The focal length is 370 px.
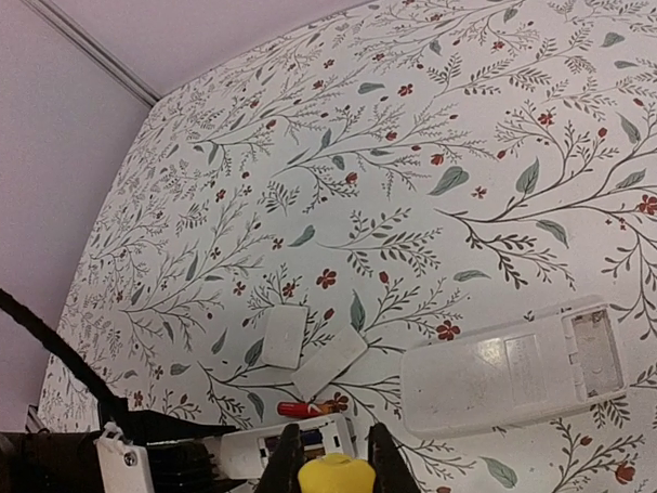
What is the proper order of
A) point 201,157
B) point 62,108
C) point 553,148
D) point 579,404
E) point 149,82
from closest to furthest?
point 579,404 → point 553,148 → point 201,157 → point 62,108 → point 149,82

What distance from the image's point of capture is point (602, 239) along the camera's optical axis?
18.9 cm

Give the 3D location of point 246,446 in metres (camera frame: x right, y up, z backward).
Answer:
(-0.057, -0.138, -0.226)

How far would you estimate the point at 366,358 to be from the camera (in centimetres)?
24.1

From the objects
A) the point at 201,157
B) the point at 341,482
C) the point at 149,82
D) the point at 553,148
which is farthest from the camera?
the point at 149,82

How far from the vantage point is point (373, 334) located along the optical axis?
24.6 cm

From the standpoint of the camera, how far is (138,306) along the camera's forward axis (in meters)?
0.414

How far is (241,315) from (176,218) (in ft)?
0.666

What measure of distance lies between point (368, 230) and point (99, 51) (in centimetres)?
77.3

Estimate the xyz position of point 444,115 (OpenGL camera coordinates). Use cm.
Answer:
(10.1, 11.4, -29.8)

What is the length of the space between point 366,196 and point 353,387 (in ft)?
0.498

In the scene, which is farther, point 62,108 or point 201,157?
point 62,108

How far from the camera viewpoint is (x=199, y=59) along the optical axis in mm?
658

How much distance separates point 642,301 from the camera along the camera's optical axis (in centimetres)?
16.1

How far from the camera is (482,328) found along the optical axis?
8.28 inches

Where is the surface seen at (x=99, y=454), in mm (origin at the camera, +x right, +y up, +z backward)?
(-125, -112, -152)

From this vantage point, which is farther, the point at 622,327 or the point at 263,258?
the point at 263,258

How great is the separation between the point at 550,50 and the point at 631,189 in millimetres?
164

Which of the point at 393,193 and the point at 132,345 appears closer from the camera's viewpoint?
the point at 393,193

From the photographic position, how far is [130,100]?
746 mm

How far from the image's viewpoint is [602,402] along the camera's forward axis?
0.153 m

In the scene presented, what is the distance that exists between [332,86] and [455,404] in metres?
0.356

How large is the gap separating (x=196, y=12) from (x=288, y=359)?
0.621 meters
